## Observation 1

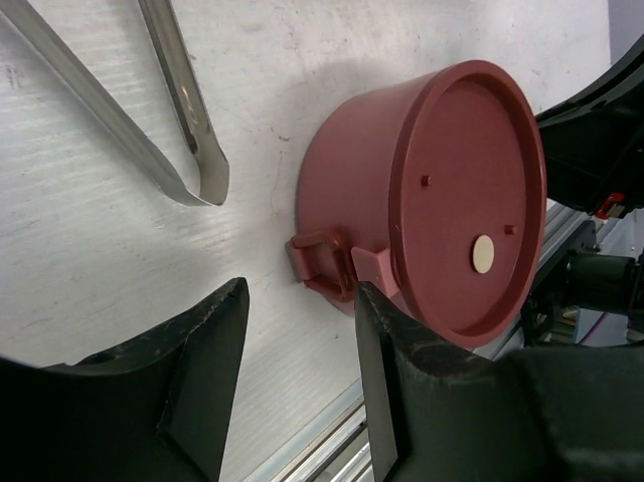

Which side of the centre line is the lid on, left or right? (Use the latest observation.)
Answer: right
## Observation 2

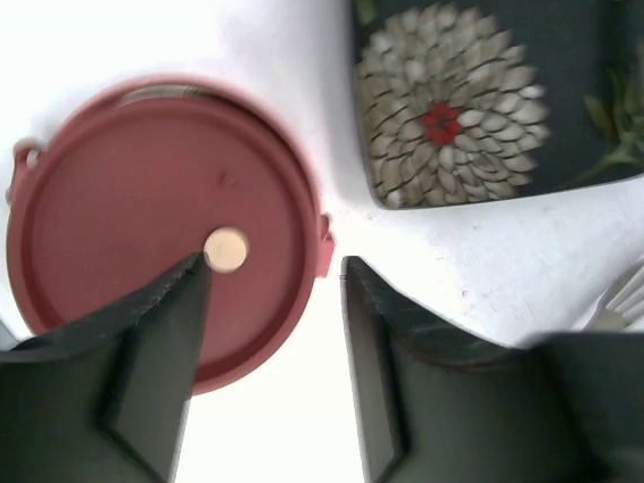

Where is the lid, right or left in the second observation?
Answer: left
